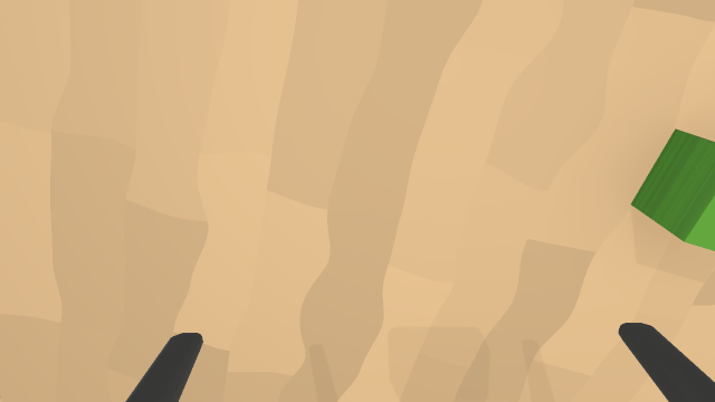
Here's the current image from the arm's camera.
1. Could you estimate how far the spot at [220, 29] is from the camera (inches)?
6.2 inches
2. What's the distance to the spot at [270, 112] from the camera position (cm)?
16.9 centimetres
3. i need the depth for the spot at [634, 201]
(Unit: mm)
181 millimetres
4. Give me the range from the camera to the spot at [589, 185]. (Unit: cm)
18.0 centimetres
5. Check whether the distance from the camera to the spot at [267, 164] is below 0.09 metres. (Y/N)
N
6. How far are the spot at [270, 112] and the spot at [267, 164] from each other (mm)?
21 millimetres
